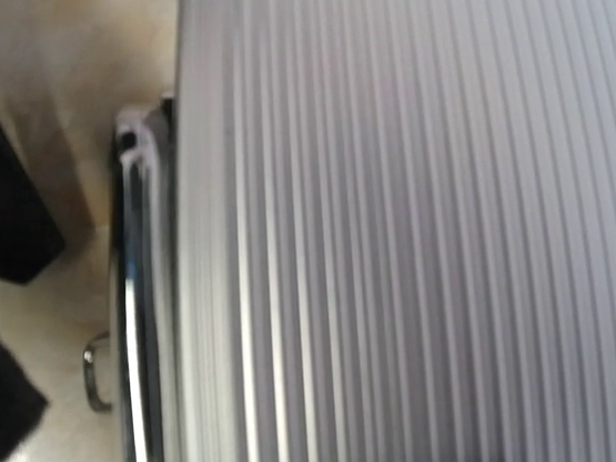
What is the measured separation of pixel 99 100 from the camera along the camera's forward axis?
15.6cm

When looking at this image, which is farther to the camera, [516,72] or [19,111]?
[19,111]

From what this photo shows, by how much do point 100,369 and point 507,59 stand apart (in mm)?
123

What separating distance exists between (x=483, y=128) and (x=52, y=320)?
0.116 m

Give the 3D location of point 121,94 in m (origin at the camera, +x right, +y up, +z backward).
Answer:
(-0.054, 0.039, -0.157)

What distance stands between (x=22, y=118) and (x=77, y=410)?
0.082 m

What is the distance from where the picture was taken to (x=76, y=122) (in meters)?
0.153

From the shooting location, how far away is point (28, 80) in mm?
153

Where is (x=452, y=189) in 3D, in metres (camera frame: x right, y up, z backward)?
(0.026, 0.008, -0.101)

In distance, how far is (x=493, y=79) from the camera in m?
0.107

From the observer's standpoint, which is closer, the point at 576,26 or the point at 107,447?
the point at 576,26

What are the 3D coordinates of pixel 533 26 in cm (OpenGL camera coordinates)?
(4.8, 4.4, -11.2)

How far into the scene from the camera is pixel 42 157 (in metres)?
0.149

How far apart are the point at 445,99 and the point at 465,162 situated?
13 millimetres

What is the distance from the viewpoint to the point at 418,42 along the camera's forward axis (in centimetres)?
10.6

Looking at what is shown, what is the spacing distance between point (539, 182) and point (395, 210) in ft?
0.100

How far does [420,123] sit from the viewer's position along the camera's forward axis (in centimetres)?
10.3

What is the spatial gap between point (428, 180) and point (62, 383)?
106 millimetres

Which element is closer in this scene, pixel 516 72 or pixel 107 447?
pixel 516 72

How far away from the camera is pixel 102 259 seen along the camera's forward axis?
14.7 centimetres

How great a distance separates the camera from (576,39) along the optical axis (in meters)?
0.114
